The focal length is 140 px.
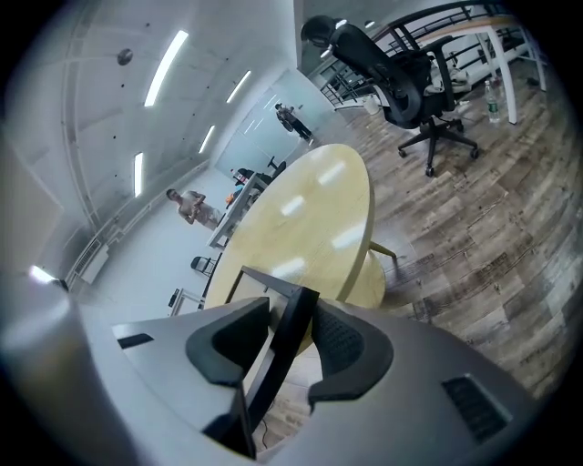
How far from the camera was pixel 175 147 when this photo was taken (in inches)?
145.03

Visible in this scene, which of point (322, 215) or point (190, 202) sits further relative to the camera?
point (190, 202)

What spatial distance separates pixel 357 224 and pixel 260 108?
6.175 meters

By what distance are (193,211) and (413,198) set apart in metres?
3.048

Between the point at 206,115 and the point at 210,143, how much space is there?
4.183ft

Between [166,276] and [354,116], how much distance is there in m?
6.183

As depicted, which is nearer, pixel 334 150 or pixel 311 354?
pixel 334 150

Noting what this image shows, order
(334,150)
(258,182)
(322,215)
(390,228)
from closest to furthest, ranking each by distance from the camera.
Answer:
1. (322,215)
2. (334,150)
3. (390,228)
4. (258,182)

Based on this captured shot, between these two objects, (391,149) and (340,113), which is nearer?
(391,149)

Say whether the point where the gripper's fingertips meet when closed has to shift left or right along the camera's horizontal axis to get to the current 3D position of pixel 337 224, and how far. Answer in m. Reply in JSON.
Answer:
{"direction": "right", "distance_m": 0.057}

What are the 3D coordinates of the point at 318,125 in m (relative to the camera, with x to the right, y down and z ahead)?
(1.113, -4.038, 4.462)

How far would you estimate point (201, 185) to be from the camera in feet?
16.447

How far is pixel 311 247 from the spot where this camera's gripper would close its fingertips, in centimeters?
6.5

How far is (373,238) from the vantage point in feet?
2.852

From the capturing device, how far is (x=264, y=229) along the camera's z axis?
30.7cm

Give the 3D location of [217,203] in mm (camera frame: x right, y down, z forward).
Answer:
(-2928, -1095, 5167)

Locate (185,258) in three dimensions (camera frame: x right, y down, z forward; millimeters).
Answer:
(-3165, 847, 3568)

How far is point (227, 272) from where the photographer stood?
0.364 metres

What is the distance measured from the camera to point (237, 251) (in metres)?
0.392

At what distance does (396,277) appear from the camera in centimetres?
62.6

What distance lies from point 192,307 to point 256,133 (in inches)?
251.71

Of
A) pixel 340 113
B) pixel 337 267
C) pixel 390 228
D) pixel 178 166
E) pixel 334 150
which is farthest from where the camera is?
pixel 178 166

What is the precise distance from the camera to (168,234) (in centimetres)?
345.2

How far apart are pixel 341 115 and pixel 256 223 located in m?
4.604

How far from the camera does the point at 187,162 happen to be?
4.495 meters

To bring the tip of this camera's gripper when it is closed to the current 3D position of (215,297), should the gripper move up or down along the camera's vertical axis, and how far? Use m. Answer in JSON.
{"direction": "down", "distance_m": 0.133}

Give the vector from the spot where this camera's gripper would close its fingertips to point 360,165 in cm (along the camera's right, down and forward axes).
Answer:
(10.2, -14.0, 5.5)
